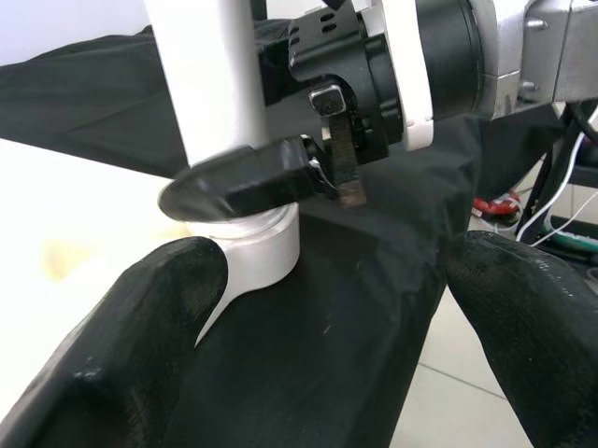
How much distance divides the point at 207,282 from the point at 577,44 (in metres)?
0.129

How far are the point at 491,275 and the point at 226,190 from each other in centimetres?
8.9

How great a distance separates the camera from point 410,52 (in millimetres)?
126

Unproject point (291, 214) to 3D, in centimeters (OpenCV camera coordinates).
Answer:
(-0.4, -0.3, 17.6)

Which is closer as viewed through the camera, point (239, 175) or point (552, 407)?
point (552, 407)

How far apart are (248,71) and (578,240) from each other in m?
1.053

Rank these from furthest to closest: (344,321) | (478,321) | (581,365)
1. (344,321)
2. (478,321)
3. (581,365)

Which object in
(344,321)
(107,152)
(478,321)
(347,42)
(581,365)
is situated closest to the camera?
(581,365)

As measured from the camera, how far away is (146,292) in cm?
6.8

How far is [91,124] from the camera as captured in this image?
36.1cm

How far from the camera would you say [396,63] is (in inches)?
5.00

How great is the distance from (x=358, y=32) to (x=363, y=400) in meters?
0.138

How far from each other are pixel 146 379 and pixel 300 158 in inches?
3.32

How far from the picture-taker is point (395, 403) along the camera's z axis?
0.156 meters

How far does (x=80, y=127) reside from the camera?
359 mm

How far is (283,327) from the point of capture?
0.181m

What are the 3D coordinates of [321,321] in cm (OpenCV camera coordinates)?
(1.0, 4.8, 18.3)

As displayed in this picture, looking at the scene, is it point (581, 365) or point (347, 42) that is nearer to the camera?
point (581, 365)

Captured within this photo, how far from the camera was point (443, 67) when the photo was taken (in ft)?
0.418

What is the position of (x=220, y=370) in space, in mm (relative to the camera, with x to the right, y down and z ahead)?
(-35, 65, 166)

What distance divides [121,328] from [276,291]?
13.9 centimetres

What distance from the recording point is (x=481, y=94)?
134 mm

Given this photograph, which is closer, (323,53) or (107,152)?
(323,53)
